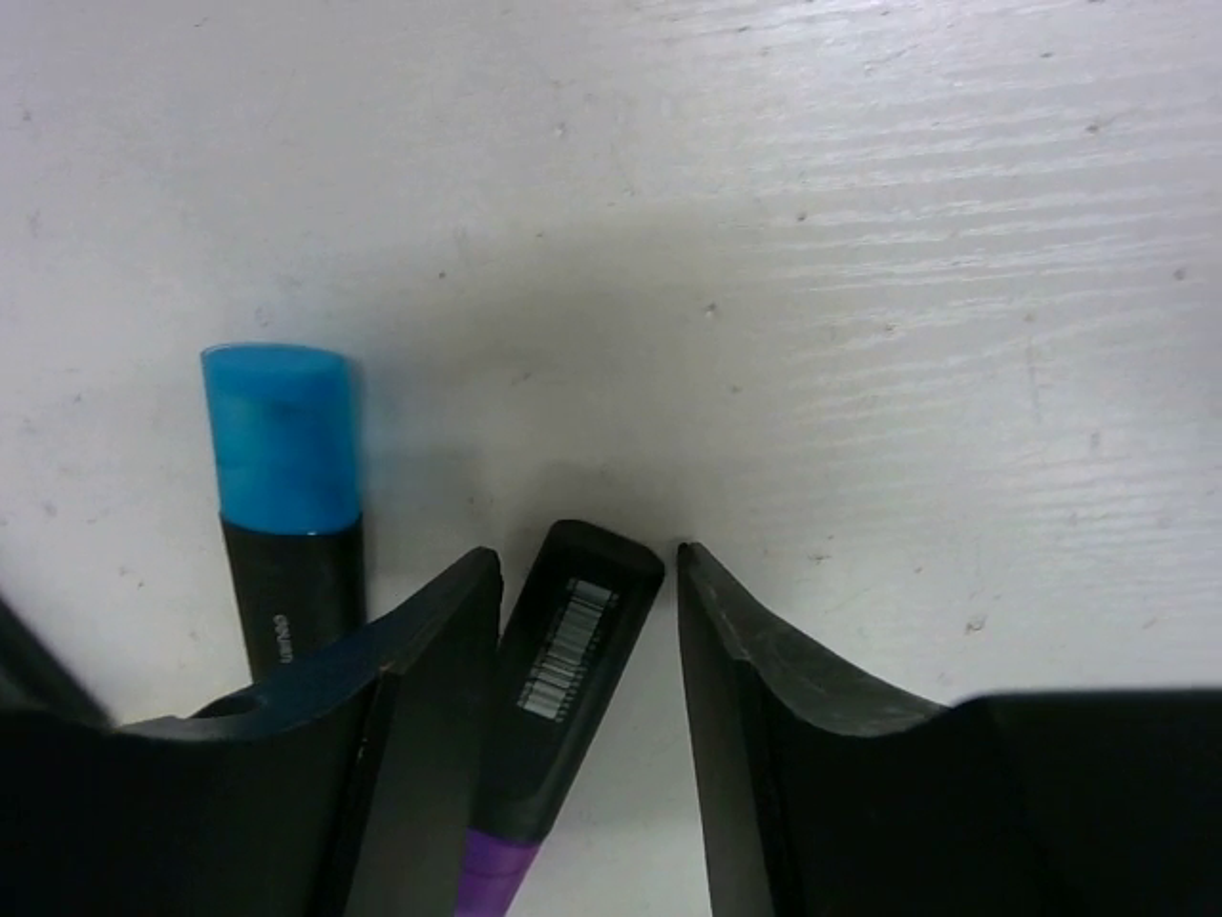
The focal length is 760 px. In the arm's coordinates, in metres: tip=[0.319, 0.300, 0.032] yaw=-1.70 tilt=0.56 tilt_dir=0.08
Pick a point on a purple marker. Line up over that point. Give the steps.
Purple marker: pixel (592, 587)
Spot straight below the gripper: (588, 561)
Error right in the image ≈ 0.002 m
Error up in the image ≈ -0.002 m
Image right, in the arm's axes = (cos(yaw), sin(yaw)) = (cos(-1.70), sin(-1.70)) = (-0.129, -0.992)
Image up, in the arm's axes = (-sin(yaw), cos(yaw)) = (0.992, -0.129)
Move = error right × image right + error up × image up = 0.002 × (-0.129, -0.992) + (-0.002) × (0.992, -0.129) = (-0.002, -0.002) m
Target = tip + move = (0.319, 0.300) + (-0.002, -0.002) = (0.317, 0.298) m
Length of the move = √((-0.002)² + (-0.002)²) = 0.003 m
Lined up to begin with (within 0.02 m)? 0.003 < 0.02, so yes
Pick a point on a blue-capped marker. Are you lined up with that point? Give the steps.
Blue-capped marker: pixel (281, 405)
Spot straight below the gripper: (588, 561)
Error right in the image ≈ -0.049 m
Error up in the image ≈ 0.035 m
Image right, in the arm's axes = (cos(yaw), sin(yaw)) = (cos(-1.70), sin(-1.70)) = (-0.129, -0.992)
Image up, in the arm's axes = (-sin(yaw), cos(yaw)) = (0.992, -0.129)
Move = error right × image right + error up × image up = -0.049 × (-0.129, -0.992) + 0.035 × (0.992, -0.129) = (0.041, 0.044) m
Target = tip + move = (0.319, 0.300) + (0.041, 0.044) = (0.360, 0.344) m
Length of the move = √(0.041² + 0.044²) = 0.060 m
Lined up (within 0.02 m)? 0.060 ≥ 0.02, so no
